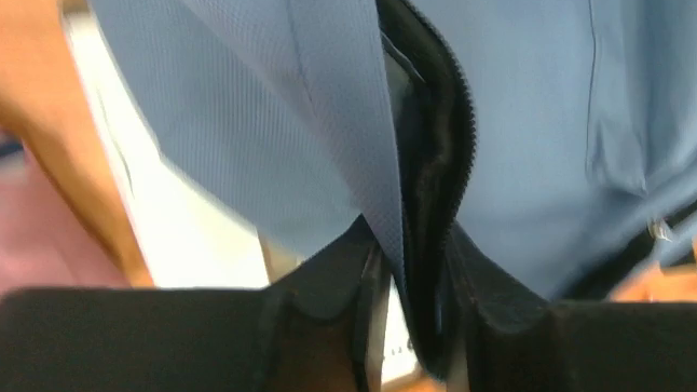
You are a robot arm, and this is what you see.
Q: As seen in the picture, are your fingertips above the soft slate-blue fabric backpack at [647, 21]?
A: No.
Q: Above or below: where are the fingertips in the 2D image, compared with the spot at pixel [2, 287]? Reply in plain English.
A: In the 2D image, the fingertips are above the spot at pixel [2, 287].
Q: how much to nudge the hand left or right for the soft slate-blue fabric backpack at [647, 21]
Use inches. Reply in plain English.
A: The side-to-side move that centers the gripper on the soft slate-blue fabric backpack at [647, 21] is 5 inches right.
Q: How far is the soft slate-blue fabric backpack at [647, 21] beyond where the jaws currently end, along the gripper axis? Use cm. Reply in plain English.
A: The soft slate-blue fabric backpack at [647, 21] lies ahead of the gripper tips, along the gripper axis, by 17 centimeters.
